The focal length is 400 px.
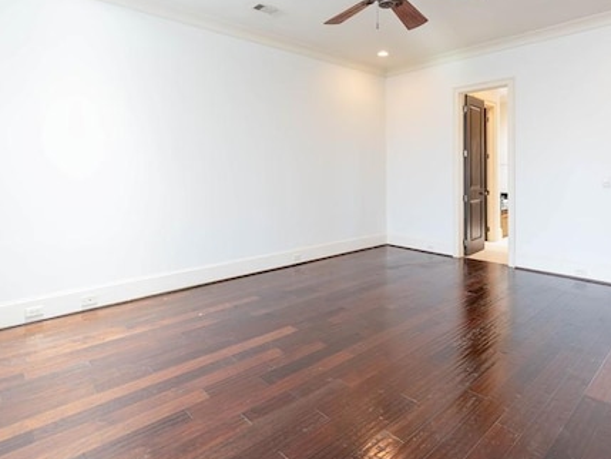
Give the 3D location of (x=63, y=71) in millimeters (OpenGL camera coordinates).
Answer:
(-2125, 1415, -3765)

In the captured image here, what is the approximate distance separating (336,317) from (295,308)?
46 centimetres

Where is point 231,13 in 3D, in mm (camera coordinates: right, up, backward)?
(-785, 2350, -4325)

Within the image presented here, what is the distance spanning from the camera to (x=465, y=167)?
18.6 ft

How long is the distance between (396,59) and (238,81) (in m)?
2.46

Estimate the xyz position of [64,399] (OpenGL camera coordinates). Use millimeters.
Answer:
(-1359, -966, -2566)

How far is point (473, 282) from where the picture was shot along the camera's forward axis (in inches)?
174

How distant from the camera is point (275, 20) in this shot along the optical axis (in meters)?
4.46

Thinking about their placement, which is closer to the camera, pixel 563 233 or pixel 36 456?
pixel 36 456

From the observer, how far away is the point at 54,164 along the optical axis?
3.82m

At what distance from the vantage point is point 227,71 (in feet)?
15.5

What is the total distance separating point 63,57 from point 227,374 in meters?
3.13

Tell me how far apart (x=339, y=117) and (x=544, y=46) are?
2860 millimetres

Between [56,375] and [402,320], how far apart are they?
249cm

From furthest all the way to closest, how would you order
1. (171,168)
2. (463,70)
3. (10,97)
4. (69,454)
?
(463,70), (171,168), (10,97), (69,454)

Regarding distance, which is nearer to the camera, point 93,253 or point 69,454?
point 69,454

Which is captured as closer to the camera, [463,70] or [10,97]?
[10,97]

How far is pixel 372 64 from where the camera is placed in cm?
605

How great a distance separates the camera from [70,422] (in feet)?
7.64

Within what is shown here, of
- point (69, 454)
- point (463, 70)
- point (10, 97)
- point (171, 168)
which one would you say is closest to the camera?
point (69, 454)

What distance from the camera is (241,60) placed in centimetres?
482

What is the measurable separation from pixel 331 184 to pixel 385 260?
1364mm

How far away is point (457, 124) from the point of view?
18.0 ft
